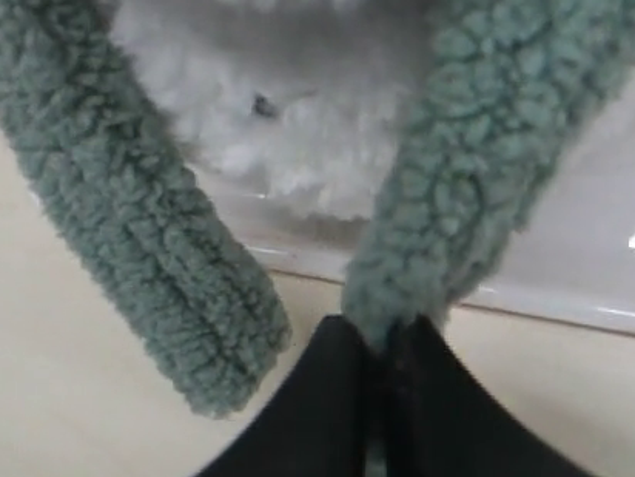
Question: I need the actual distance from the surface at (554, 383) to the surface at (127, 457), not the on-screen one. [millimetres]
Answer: approx 129 millimeters

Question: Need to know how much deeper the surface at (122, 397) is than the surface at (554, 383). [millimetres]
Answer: 46 millimeters more distance.

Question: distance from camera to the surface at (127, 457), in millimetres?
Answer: Close to 240 millimeters.

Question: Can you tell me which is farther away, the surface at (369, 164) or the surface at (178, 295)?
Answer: The farther one is the surface at (178, 295).

